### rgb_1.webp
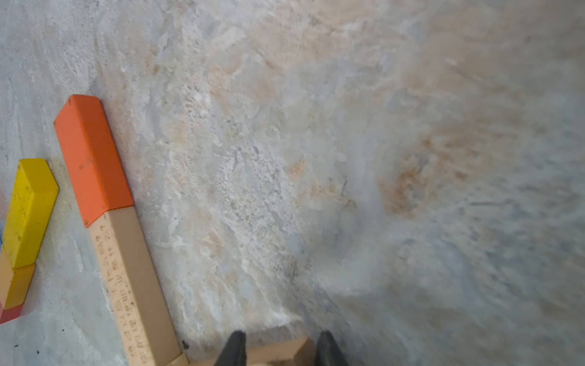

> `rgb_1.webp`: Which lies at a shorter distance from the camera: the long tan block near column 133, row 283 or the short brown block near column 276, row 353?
the short brown block
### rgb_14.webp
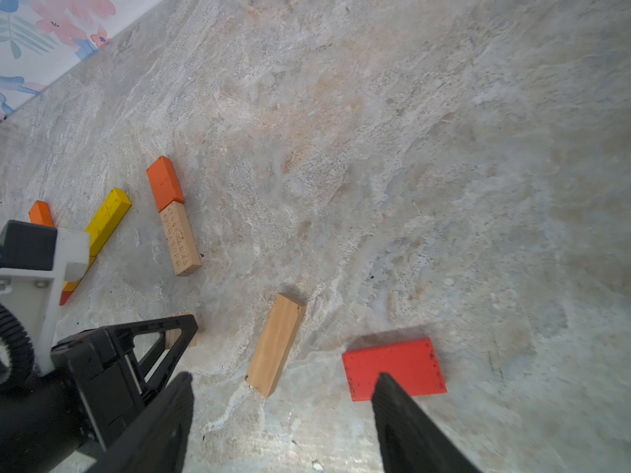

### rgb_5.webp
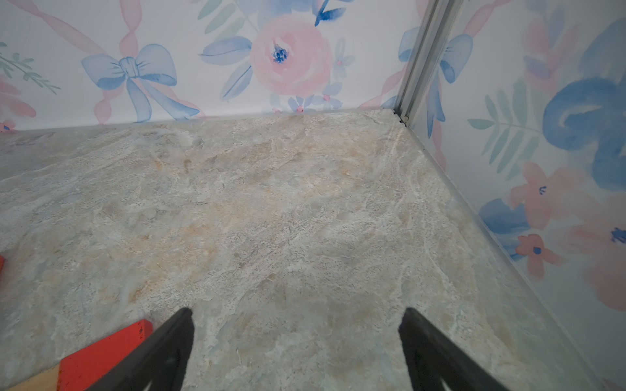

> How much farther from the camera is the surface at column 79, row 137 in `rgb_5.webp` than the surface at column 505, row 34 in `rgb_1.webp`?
12.0in
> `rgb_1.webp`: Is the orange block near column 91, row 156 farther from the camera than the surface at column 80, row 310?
no
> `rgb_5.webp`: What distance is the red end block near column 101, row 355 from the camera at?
6.9in
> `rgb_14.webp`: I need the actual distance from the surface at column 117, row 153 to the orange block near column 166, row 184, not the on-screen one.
5.5in
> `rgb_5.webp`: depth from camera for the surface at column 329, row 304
8.4in
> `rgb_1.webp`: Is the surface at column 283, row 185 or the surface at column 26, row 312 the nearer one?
the surface at column 283, row 185
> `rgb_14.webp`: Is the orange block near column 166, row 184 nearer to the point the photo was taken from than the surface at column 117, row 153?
yes
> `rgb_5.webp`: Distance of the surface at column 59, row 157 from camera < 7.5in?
no
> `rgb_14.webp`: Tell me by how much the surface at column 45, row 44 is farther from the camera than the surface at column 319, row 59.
6.2in
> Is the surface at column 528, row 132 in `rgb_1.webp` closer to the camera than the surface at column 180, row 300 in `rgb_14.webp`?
yes
